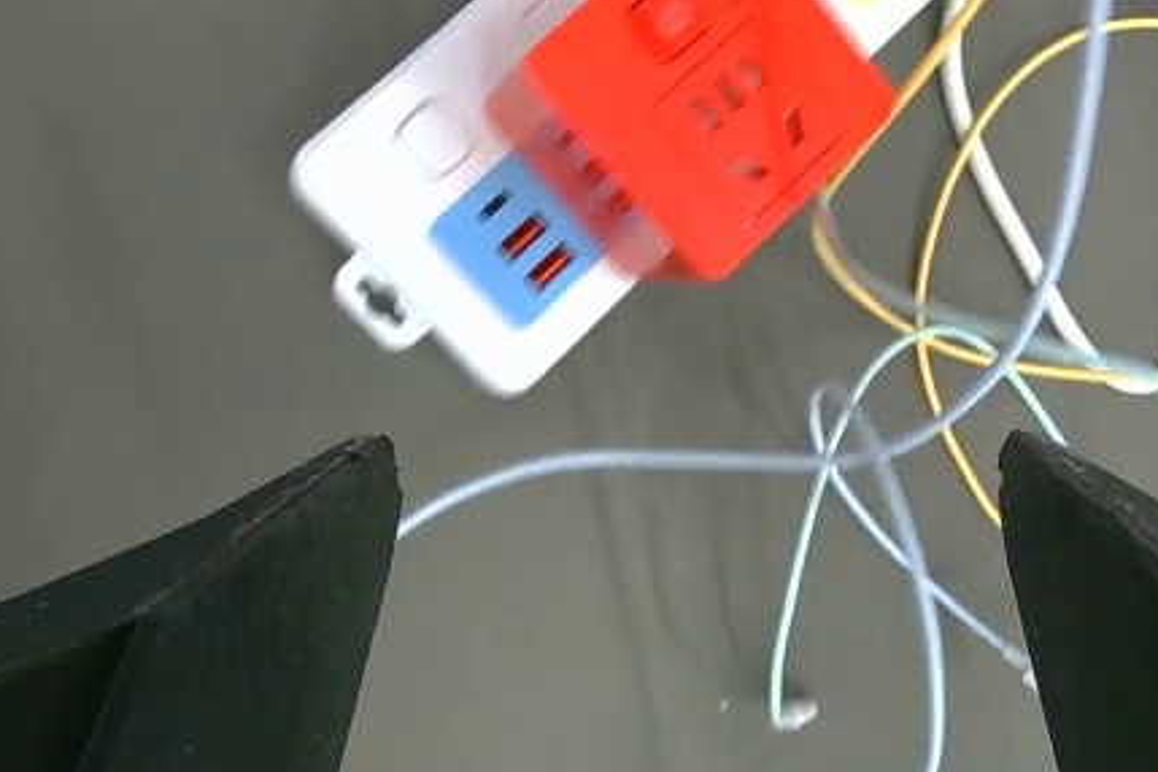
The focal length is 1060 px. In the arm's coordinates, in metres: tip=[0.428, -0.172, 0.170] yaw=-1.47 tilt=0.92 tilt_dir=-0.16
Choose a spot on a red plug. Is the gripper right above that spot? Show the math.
Red plug: pixel (703, 93)
Spot straight below the gripper: (532, 398)
Error right in the image: about 0.020 m
Error up in the image: about 0.065 m
Image right, in the arm's axes = (cos(yaw), sin(yaw)) = (cos(-1.47), sin(-1.47)) = (0.101, -0.995)
Image up, in the arm's axes = (-sin(yaw), cos(yaw)) = (0.995, 0.101)
Move = error right * image right + error up * image up = 0.020 * (0.101, -0.995) + 0.065 * (0.995, 0.101) = (0.067, -0.013) m
Target = tip + move = (0.428, -0.172) + (0.067, -0.013) = (0.495, -0.185) m
Distance to move = sqrt(0.067^2 + (-0.013)^2) = 0.068 m
Lined up (within 0.02 m)? 0.068 >= 0.02, so no
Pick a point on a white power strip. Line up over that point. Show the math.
White power strip: pixel (414, 147)
Spot straight below the gripper: (532, 398)
Error right in the image: about -0.033 m
Error up in the image: about 0.062 m
Image right, in the arm's axes = (cos(yaw), sin(yaw)) = (cos(-1.47), sin(-1.47)) = (0.101, -0.995)
Image up, in the arm's axes = (-sin(yaw), cos(yaw)) = (0.995, 0.101)
Move = error right * image right + error up * image up = -0.033 * (0.101, -0.995) + 0.062 * (0.995, 0.101) = (0.058, 0.039) m
Target = tip + move = (0.428, -0.172) + (0.058, 0.039) = (0.486, -0.133) m
Distance to move = sqrt(0.058^2 + 0.039^2) = 0.070 m
Lined up to begin with (within 0.02 m)? 0.070 >= 0.02, so no
